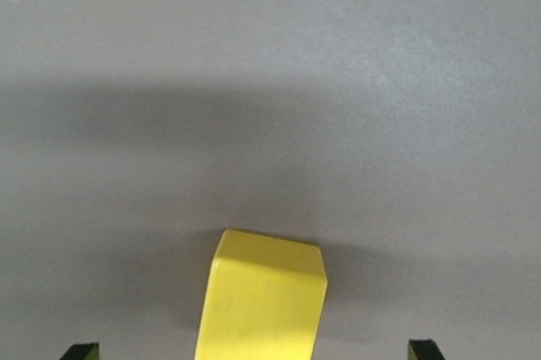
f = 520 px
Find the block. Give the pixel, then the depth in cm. (x=261, y=306), 22.2 centimetres
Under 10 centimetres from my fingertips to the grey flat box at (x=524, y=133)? Not found
